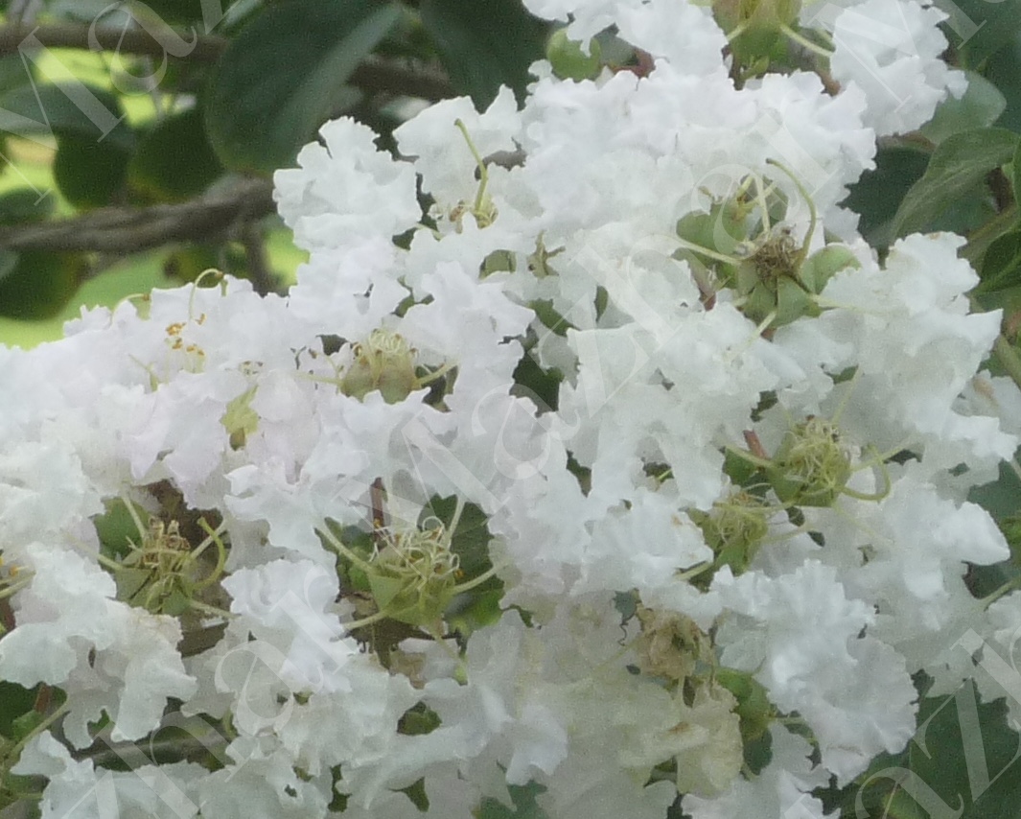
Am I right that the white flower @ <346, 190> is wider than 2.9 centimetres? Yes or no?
no

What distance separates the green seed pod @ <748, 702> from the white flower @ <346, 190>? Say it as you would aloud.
seven centimetres

